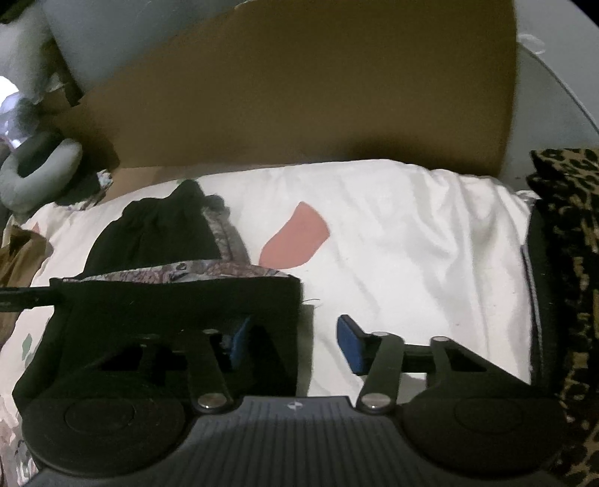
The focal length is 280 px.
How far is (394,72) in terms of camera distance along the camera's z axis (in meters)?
0.189

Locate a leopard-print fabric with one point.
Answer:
(569,262)

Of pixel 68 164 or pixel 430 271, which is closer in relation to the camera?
pixel 430 271

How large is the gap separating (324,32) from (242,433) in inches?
10.19

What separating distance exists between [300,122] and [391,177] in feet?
0.386

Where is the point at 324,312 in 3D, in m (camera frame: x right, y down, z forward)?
(0.021, 0.044, 0.200)

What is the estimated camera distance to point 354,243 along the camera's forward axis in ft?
0.737

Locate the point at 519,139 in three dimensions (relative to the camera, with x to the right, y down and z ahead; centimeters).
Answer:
(21.8, -11.0, 18.7)

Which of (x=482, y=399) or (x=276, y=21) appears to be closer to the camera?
(x=482, y=399)

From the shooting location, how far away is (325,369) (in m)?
0.176

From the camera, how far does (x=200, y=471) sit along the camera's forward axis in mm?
36

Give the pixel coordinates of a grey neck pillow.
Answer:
(37, 172)

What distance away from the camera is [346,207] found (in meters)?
0.247

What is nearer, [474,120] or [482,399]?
[482,399]

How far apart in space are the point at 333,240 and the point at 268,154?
17.6 centimetres

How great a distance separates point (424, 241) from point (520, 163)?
6.15 inches

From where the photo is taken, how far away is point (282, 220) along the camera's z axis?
26.7 cm

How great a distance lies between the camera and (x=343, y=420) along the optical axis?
1.99 inches

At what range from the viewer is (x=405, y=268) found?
0.637 ft
